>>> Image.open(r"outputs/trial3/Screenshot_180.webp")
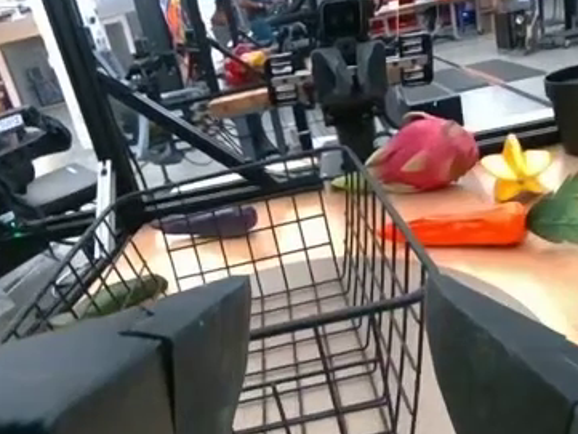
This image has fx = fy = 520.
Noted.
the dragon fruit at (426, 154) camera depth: 64.5cm
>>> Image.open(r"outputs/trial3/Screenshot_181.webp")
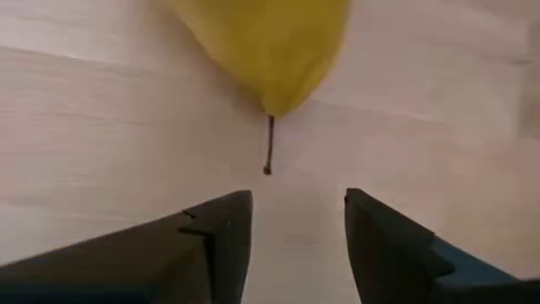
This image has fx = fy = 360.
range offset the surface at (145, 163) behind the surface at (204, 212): 3.7cm
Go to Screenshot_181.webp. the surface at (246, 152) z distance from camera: 12.7cm
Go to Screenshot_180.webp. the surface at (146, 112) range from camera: 77.2cm
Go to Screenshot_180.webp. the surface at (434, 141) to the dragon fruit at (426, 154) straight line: 1.9cm
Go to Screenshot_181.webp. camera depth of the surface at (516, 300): 4.3cm
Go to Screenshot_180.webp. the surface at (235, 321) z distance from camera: 8.1cm
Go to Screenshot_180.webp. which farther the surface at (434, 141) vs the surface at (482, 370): The surface at (434, 141)
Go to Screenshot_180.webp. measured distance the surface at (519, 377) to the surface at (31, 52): 389.0cm
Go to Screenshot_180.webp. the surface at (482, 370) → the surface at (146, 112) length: 75.4cm
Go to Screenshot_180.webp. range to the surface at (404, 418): 32.3cm
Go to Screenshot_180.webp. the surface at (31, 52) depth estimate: 337.9cm
